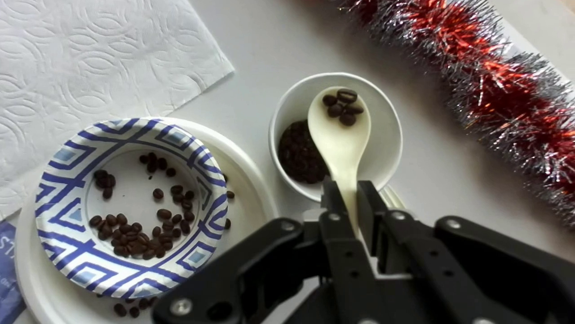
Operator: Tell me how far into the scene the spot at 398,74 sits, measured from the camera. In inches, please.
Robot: 13.7 in
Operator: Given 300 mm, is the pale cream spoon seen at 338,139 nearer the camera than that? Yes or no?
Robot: yes
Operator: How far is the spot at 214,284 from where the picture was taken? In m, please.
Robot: 0.092 m
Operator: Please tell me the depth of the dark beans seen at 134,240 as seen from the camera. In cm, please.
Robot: 30.0 cm
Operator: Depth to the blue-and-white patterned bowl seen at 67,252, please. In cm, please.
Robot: 26.7 cm
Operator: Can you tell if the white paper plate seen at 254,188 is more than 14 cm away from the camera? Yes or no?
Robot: yes
